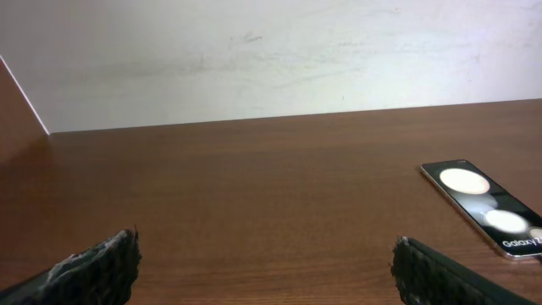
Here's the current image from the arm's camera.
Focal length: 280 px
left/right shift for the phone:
right 26.3cm
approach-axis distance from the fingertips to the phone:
17.3cm
